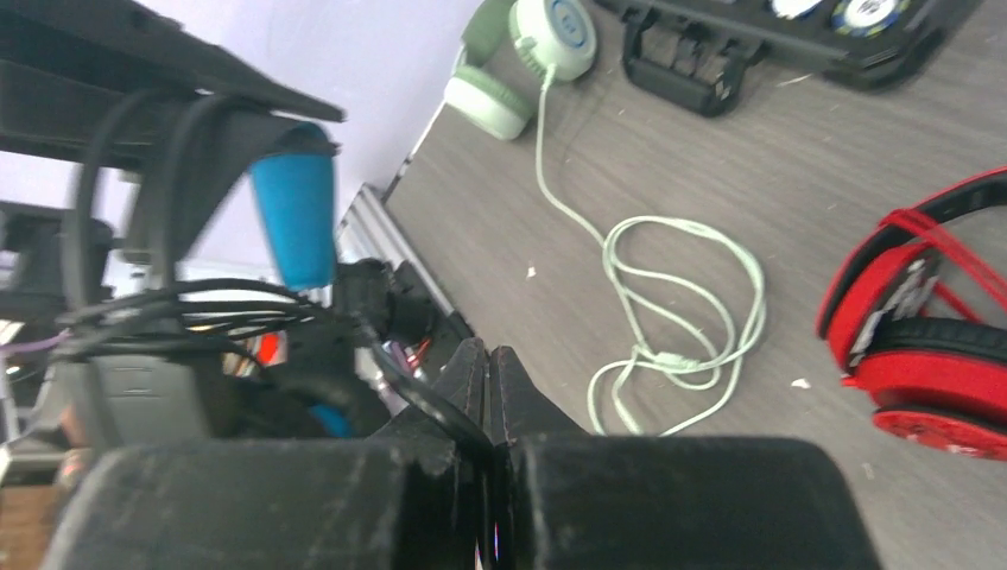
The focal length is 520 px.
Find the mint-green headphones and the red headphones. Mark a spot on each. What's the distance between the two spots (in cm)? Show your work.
Mint-green headphones: pixel (550, 26), depth ≈ 50.3 cm
Red headphones: pixel (924, 361), depth ≈ 25.5 cm
Offset across the image ≈ 33.7 cm
Depth offset = 50.3 - 25.5 = 24.8 cm
Total distance = √(offset across the image² + depth offset²) = √(33.7² + 24.8²) = 41.8 cm
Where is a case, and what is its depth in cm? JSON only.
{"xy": [732, 32], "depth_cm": 40.2}
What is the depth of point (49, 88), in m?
0.17
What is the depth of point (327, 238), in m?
0.29
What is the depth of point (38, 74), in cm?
17.0
